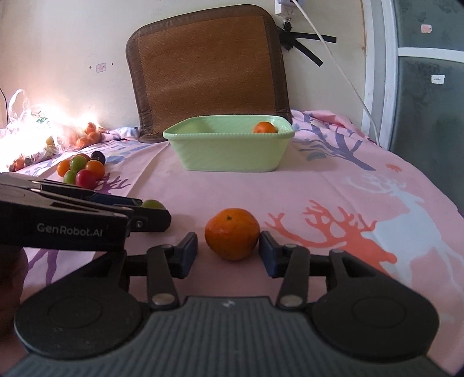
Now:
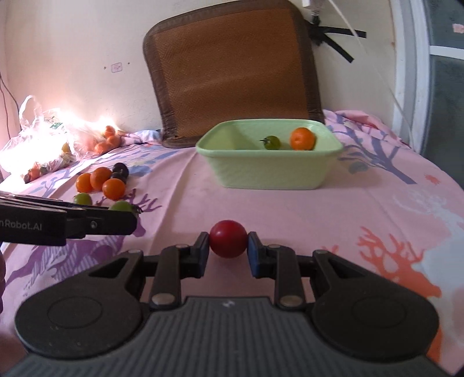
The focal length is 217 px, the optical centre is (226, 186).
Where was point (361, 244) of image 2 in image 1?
[307, 213]
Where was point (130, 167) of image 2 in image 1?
[107, 157]
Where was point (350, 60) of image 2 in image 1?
[319, 64]
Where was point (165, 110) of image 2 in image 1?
[143, 109]
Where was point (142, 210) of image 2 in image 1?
[113, 188]
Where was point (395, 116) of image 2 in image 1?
[364, 118]
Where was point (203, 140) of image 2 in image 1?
[171, 129]
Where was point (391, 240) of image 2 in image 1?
[339, 211]
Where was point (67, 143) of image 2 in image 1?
[51, 137]
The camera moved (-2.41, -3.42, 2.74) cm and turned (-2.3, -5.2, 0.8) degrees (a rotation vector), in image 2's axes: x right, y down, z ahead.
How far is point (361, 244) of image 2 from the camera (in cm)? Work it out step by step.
In image 1: (307, 213)
Lens distortion: too large to triangulate
Depth by eye ≈ 15.6 cm
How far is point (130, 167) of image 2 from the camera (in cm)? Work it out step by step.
In image 1: (107, 157)
Lens distortion: too large to triangulate
Depth by eye ≈ 35.7 cm
